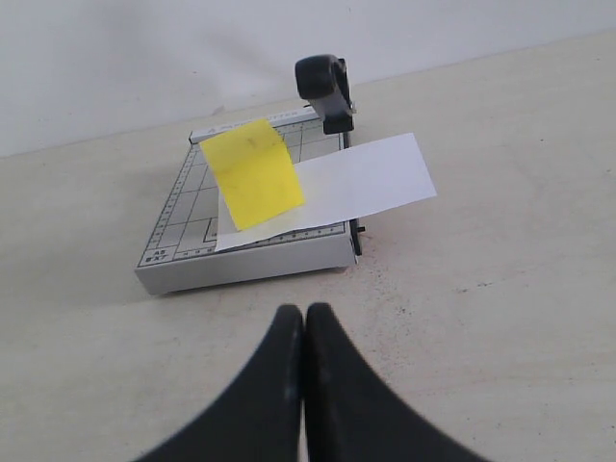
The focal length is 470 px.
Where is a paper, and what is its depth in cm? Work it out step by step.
Pixel: (248, 159)
Edges: (236, 128), (271, 217)
Size in the image = √((271 - 236)² + (217 - 128)²) = 96 px
Physical size ≈ 8.1 cm
Depth = focal length × physical size / size in the image = 470 × 8.1 / 96 = 39.7 cm
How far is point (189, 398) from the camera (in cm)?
32.1
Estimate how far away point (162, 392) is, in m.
0.331
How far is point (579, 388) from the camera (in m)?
0.262
